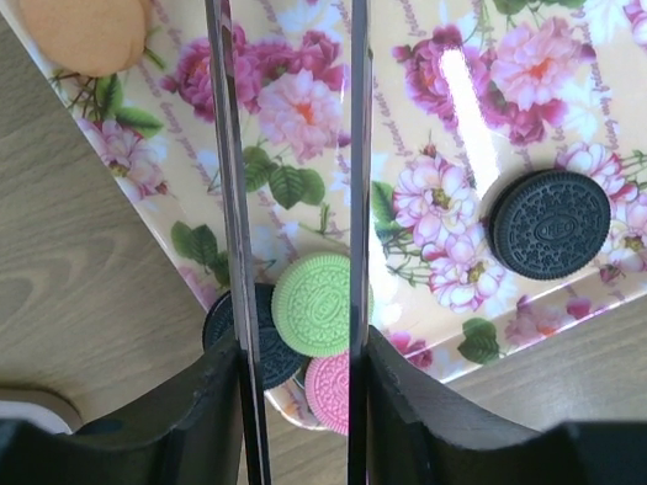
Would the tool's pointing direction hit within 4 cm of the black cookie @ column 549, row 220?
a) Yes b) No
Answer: b
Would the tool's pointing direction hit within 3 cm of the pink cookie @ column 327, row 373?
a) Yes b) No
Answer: b
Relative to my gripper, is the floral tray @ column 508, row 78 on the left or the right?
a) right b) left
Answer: a
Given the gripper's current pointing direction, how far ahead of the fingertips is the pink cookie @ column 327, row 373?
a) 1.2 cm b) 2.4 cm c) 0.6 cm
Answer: b
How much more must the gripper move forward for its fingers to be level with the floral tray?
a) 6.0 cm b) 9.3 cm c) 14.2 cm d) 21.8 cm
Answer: b
